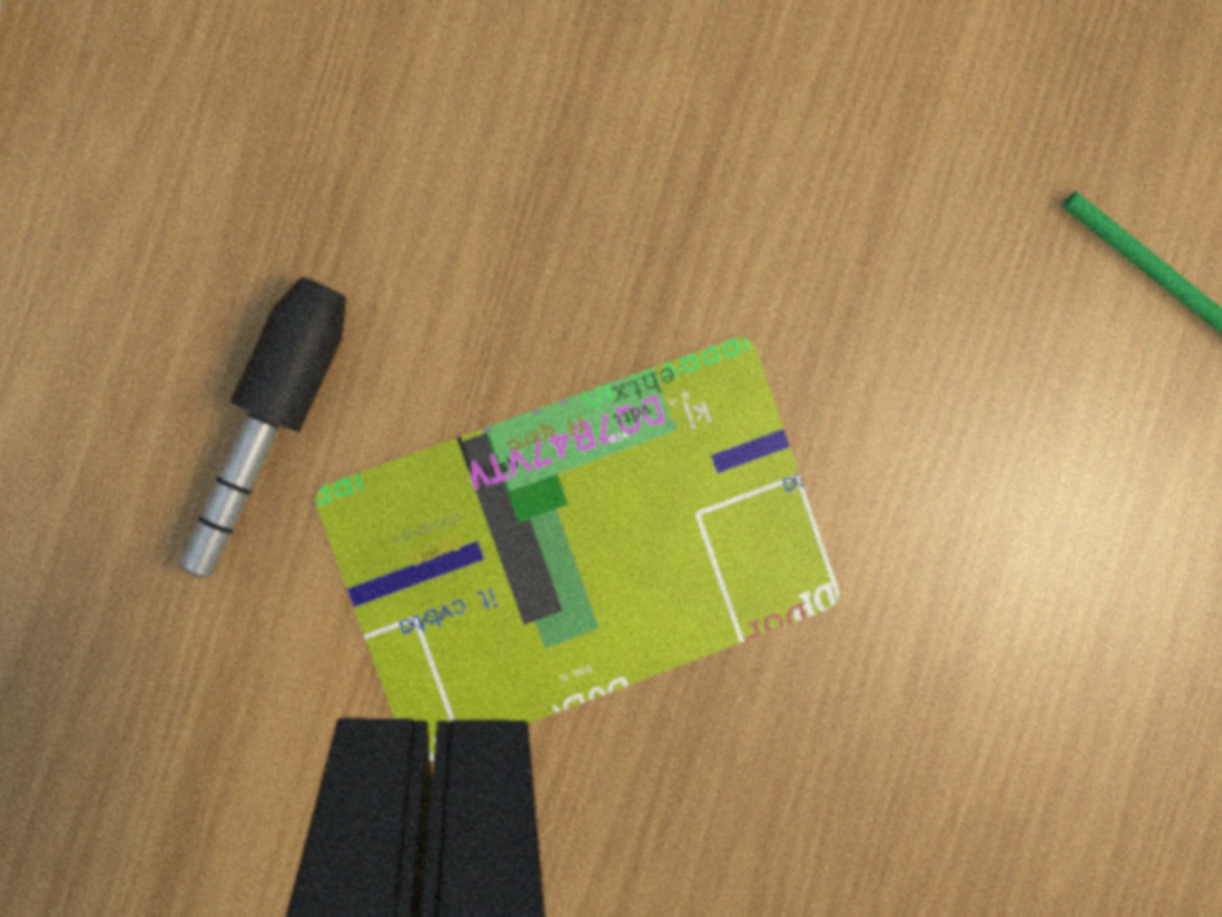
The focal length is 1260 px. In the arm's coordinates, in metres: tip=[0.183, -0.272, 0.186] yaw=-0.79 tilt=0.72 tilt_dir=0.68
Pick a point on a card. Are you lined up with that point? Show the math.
Card: at (581, 543)
Going straight down, the gripper lands at: (429, 617)
Gap right in the picture ≈ 0.028 m
Gap up in the picture ≈ 0.014 m
Picture right, in the arm's axes = (cos(yaw), sin(yaw)) = (cos(-0.79), sin(-0.79)) = (0.704, -0.710)
Picture up, in the arm's axes = (-sin(yaw), cos(yaw)) = (0.710, 0.704)
Move = gap right × picture right + gap up × picture up = 0.028 × (0.704, -0.710) + 0.014 × (0.710, 0.704) = (0.030, -0.010) m
Goal = tip + move = (0.183, -0.272) + (0.030, -0.010) = (0.213, -0.282) m
Distance to move = √(0.030² + (-0.010)²) = 0.032 m
Lined up (within 0.02 m)? 0.032 ≥ 0.02, so no
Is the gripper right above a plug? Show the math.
Plug: at (272, 402)
Going straight down, the gripper lands at: (429, 617)
Gap right in the picture ≈ -0.028 m
Gap up in the picture ≈ 0.039 m
Picture right, in the arm's axes = (cos(yaw), sin(yaw)) = (cos(-0.79), sin(-0.79)) = (0.704, -0.710)
Picture up, in the arm's axes = (-sin(yaw), cos(yaw)) = (0.710, 0.704)
Move = gap right × picture right + gap up × picture up = -0.028 × (0.704, -0.710) + 0.039 × (0.710, 0.704) = (0.008, 0.047) m
Goal = tip + move = (0.183, -0.272) + (0.008, 0.047) = (0.191, -0.225) m
Distance to move = √(0.008² + 0.047²) = 0.048 m
Lined up (within 0.02 m)? 0.048 ≥ 0.02, so no
